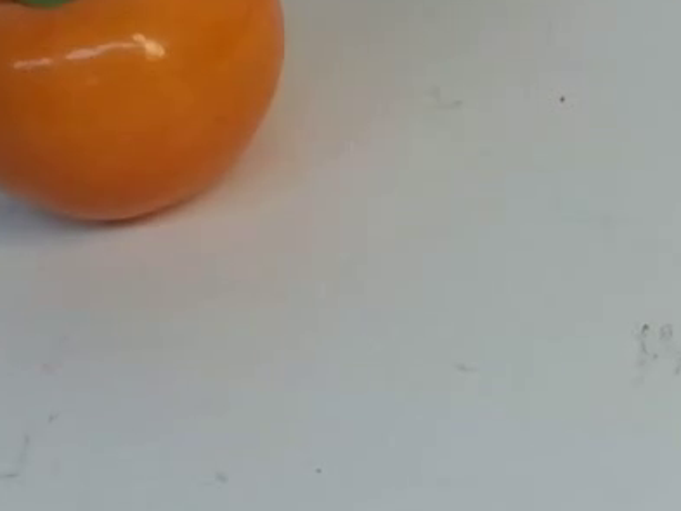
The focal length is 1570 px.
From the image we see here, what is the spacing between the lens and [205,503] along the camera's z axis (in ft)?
1.032

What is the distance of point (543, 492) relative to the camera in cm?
30.3

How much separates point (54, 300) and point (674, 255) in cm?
14.2

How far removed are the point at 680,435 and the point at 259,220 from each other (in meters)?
0.122

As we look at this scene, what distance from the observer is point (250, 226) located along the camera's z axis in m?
0.379

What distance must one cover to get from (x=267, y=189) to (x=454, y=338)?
2.89 inches

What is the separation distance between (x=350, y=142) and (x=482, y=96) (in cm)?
3.7

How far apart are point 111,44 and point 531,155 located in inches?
4.08

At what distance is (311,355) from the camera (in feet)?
1.121

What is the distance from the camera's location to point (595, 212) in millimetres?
364

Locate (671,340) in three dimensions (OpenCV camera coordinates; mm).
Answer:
(70, 18, 328)

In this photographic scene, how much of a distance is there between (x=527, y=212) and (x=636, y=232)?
2.7 centimetres

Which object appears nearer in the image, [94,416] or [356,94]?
[94,416]

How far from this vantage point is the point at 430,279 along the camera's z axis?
0.355 metres

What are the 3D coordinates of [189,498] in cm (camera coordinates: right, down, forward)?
(-3.0, 4.8, 31.7)

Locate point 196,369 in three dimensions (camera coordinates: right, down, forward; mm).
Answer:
(-31, 25, 345)

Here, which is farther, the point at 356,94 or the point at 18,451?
the point at 356,94

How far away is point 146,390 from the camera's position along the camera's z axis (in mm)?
342

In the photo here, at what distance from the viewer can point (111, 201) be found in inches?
14.58

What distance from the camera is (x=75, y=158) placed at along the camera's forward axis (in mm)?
359
